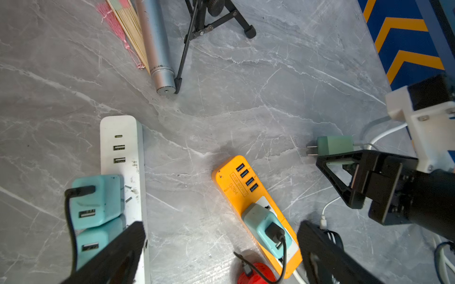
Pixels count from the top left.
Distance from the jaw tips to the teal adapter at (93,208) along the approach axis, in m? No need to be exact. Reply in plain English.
Moving straight along its axis, the tool tip reaches the level of the teal adapter at (93,208) after 0.03 m.
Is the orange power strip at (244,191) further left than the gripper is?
nope
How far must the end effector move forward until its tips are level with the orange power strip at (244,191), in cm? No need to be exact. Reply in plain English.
Along the gripper's pointing direction, the orange power strip at (244,191) lies ahead of the fingertips by 10 cm.
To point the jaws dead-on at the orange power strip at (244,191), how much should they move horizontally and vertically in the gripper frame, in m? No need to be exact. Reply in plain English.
The alignment correction needed for the orange power strip at (244,191) in the gripper's frame is 0.03 m right and 0.06 m down.
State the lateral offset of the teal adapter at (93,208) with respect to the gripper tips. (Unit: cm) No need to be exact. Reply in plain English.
The lateral move that lines the hand up with the teal adapter at (93,208) is 11 cm left.
